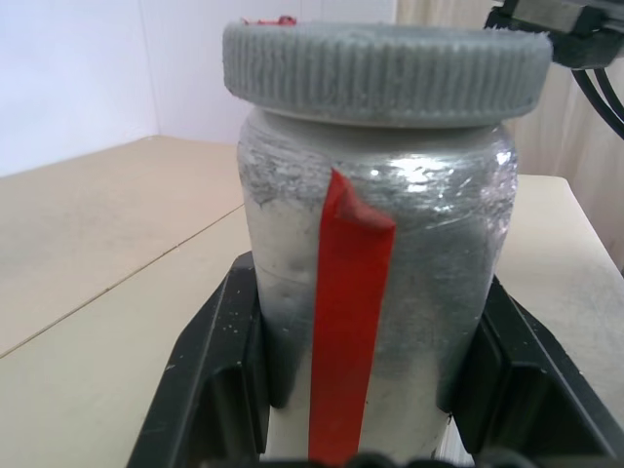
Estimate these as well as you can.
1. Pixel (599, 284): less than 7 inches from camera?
no
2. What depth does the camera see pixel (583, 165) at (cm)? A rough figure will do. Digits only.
86
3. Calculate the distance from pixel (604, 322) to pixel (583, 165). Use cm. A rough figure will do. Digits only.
74
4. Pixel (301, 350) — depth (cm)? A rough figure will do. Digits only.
6
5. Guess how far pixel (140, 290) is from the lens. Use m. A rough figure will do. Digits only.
0.31
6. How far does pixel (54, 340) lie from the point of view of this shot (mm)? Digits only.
253
